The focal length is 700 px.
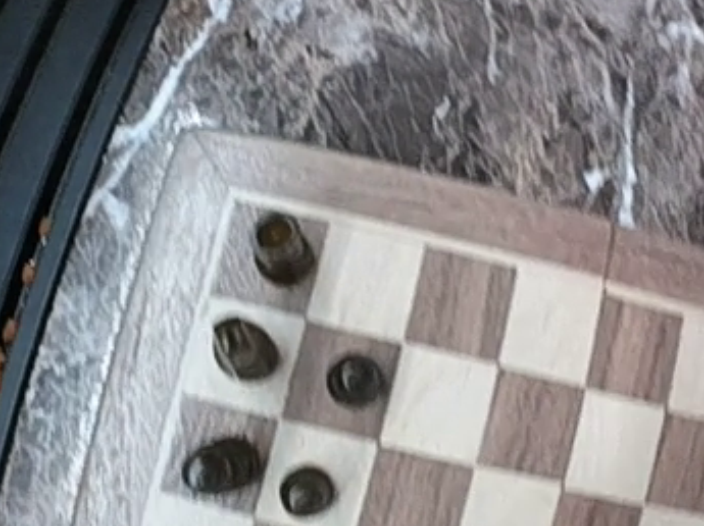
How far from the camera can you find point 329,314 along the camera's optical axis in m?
0.207

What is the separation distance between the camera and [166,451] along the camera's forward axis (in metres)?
0.197

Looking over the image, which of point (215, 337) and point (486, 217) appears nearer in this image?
point (215, 337)

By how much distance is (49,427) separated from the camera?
220mm

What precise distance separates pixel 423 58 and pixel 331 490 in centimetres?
15.7

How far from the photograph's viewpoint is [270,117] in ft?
0.805

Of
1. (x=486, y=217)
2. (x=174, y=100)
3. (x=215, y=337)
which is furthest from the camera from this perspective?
(x=174, y=100)

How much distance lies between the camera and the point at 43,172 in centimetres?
23.7

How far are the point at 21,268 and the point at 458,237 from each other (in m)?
0.154

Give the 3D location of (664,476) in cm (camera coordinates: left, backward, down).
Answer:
(-9.9, -19.8, 6.5)

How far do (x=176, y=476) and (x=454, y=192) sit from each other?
12.1 centimetres

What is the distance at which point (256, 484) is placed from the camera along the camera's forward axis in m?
0.196

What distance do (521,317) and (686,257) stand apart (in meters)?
0.061

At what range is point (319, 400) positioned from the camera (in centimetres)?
20.1

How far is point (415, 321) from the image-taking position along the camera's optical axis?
20.7 centimetres

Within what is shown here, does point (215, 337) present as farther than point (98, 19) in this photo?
No

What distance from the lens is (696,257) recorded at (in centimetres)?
21.2

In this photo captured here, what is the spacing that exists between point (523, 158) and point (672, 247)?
63 mm

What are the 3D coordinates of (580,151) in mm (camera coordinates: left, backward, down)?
(-85, -249, -42)

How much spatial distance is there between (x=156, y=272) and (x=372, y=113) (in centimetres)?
9.6

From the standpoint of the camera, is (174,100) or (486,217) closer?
(486,217)

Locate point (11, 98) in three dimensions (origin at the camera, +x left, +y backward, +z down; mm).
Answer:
(130, -244, -66)

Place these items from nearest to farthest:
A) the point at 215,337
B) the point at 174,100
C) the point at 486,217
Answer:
1. the point at 215,337
2. the point at 486,217
3. the point at 174,100
